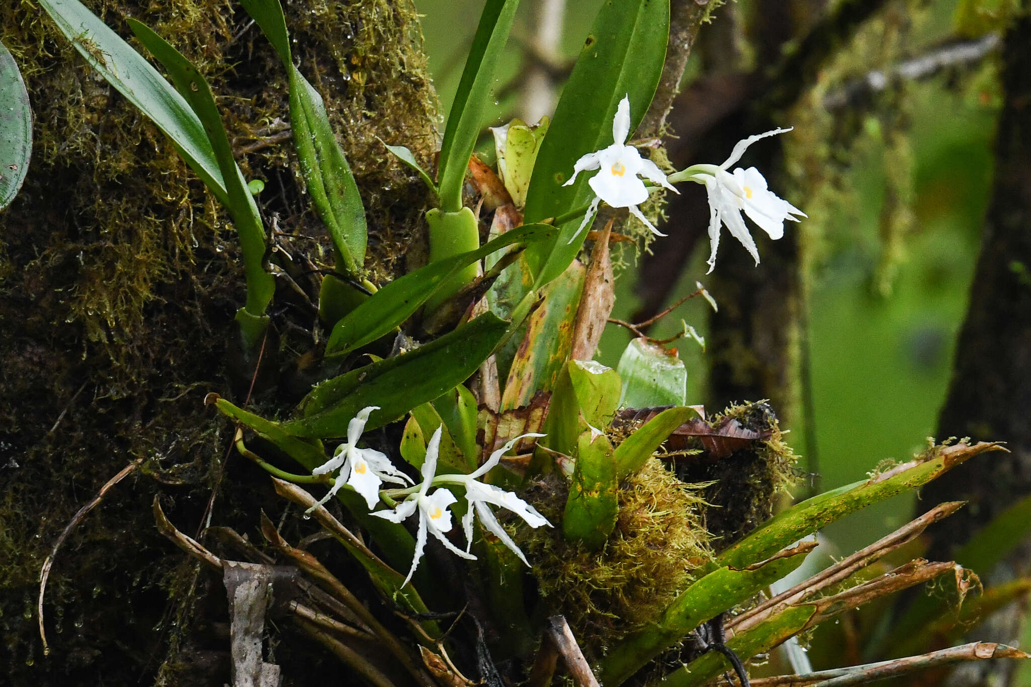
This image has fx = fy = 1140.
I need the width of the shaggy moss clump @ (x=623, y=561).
8.3 centimetres
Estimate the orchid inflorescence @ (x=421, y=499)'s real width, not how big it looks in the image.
7.3 centimetres
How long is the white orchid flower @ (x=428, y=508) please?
7.1 centimetres
